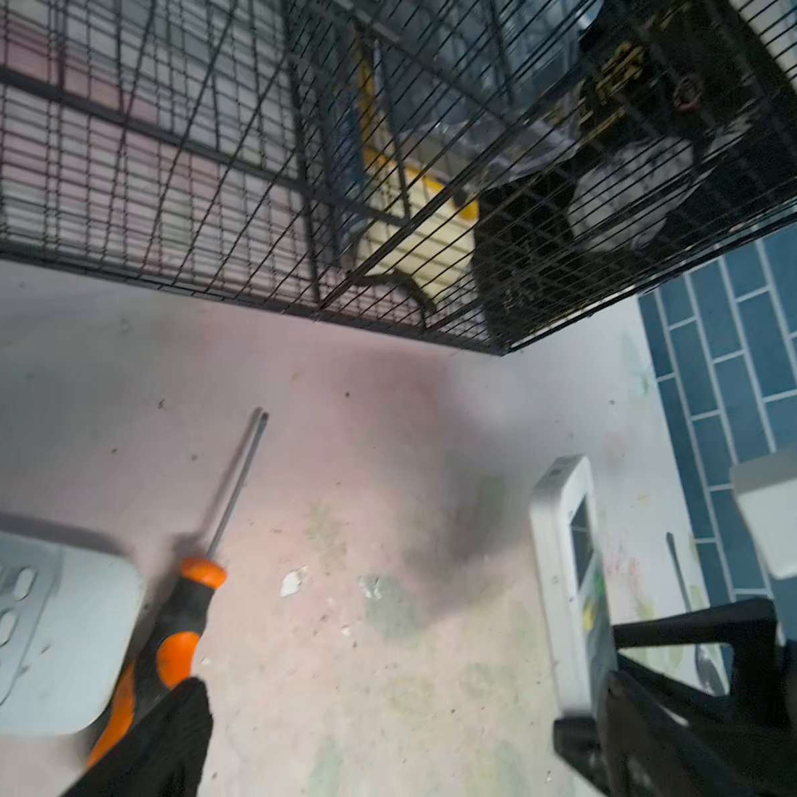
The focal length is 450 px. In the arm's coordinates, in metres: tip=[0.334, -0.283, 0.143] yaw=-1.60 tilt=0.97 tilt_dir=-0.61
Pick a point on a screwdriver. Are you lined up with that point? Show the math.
Screwdriver: pixel (157, 671)
Going straight down, the gripper lands at: (198, 637)
Offset right in the picture ≈ -0.020 m
Offset up in the picture ≈ -0.008 m
Picture right, in the arm's axes = (cos(yaw), sin(yaw)) = (cos(-1.60), sin(-1.60)) = (-0.029, -1.000)
Picture up, in the arm's axes = (-sin(yaw), cos(yaw)) = (1.000, -0.029)
Move = offset right × picture right + offset up × picture up = -0.020 × (-0.029, -1.000) + (-0.008) × (1.000, -0.029) = (-0.007, 0.020) m
Target = tip + move = (0.334, -0.283) + (-0.007, 0.020) = (0.327, -0.263) m
Length of the move = √((-0.007)² + 0.020²) = 0.021 m
Lined up (within 0.02 m)? 0.021 ≥ 0.02, so no
